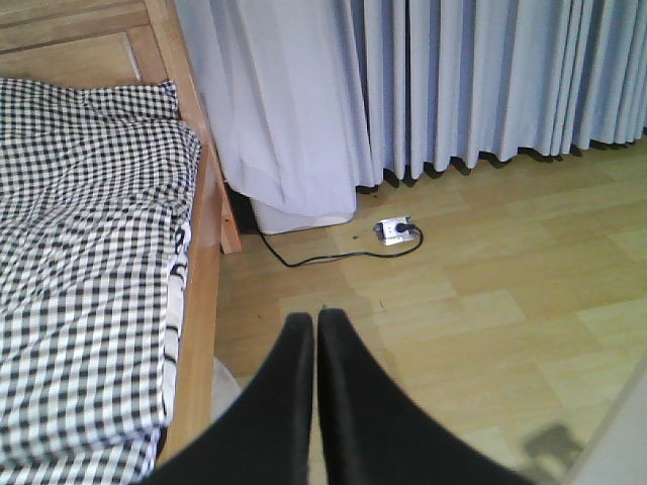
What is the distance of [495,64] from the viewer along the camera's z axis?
1.710 meters

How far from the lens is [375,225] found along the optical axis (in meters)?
1.699

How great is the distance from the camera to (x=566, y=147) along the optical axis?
6.084ft

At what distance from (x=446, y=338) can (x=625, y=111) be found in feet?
3.799

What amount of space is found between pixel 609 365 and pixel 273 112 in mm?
1077

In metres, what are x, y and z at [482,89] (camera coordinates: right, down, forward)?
(0.573, -0.446, 1.706)

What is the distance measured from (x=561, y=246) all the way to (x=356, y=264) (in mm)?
614

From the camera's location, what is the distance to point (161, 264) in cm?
78.0

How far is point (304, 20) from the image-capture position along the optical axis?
4.623ft

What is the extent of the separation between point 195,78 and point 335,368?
1436mm

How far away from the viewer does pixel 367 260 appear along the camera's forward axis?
1.575m

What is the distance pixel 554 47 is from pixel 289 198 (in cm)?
100.3

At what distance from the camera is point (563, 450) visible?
101.8 cm

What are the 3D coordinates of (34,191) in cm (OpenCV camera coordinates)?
(-60.0, -6.4, 108.6)

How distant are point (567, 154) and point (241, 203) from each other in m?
1.243

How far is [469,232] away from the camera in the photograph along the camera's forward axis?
1617 millimetres

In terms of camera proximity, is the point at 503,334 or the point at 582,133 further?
the point at 582,133

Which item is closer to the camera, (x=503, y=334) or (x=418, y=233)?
(x=503, y=334)

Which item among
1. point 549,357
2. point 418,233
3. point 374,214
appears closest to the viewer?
point 549,357

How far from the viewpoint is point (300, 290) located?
1.502 metres

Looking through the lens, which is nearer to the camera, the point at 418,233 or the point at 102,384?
the point at 102,384

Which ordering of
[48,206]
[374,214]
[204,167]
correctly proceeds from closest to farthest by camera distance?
[48,206] < [204,167] < [374,214]

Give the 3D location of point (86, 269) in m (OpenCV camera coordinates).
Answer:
(-0.336, 0.072, 0.746)
